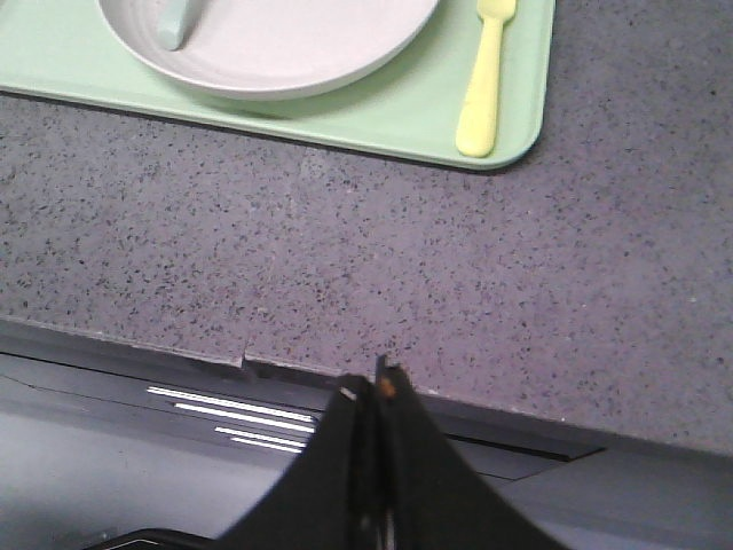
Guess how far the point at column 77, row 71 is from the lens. 14 inches
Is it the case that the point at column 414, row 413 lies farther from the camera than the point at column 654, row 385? Nope
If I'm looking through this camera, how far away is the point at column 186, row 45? 14 inches
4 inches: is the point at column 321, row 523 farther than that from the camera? Nope
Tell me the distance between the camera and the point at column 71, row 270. 12 inches
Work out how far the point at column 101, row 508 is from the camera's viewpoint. 43 inches
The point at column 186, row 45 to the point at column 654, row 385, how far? 13 inches
